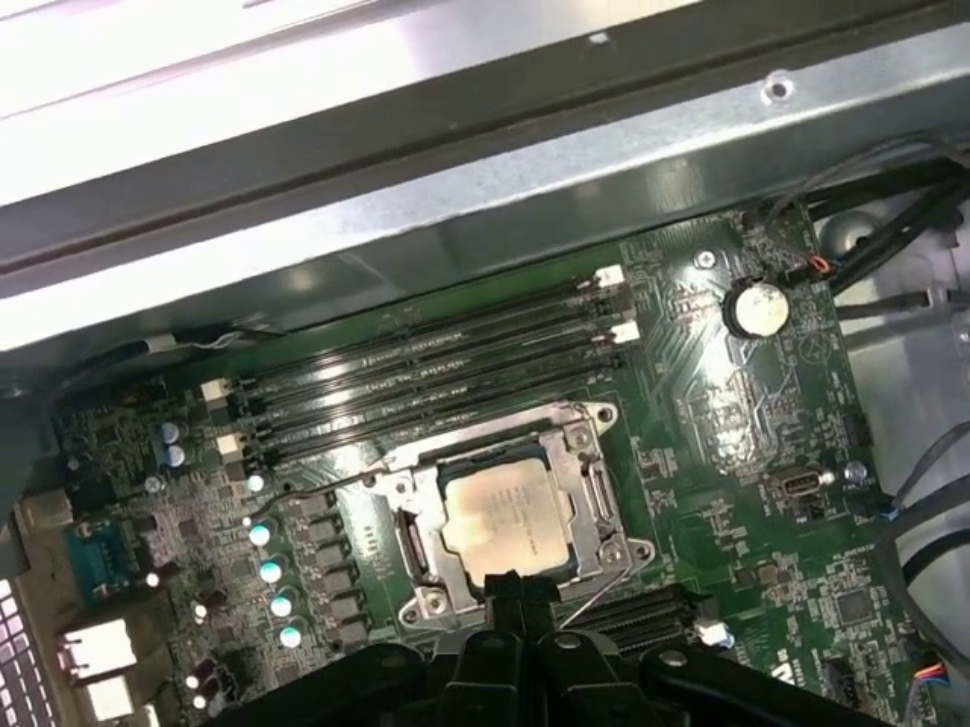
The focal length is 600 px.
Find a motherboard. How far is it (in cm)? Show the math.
Position in the image: (625, 420)
Opposite edges: (170, 610), (869, 454)
Span in pixels = sqrt((869 - 170)**2 + (610 - 454)**2) = 716 px
Physical span ~ 28.6 cm
Distance = focal length * physical span / span in pixels = 600 * 28.6 / 716 = 24.0 cm
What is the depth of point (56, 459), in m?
0.228
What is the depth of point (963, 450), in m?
0.246
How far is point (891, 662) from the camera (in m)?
0.237
